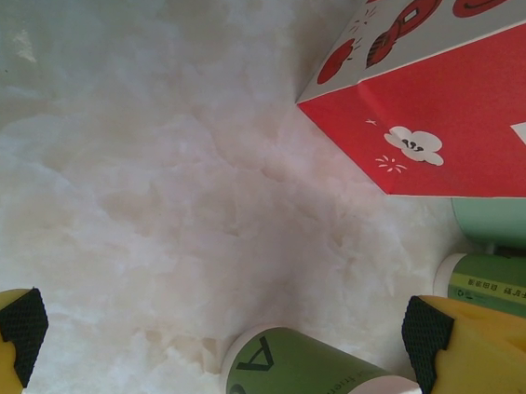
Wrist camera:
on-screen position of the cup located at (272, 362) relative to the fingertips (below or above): below
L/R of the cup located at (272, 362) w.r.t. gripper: right
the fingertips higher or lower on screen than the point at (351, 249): lower
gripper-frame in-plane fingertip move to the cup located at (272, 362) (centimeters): 2.5 right; 10.0 down
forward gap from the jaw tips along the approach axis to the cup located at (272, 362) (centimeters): 6.0
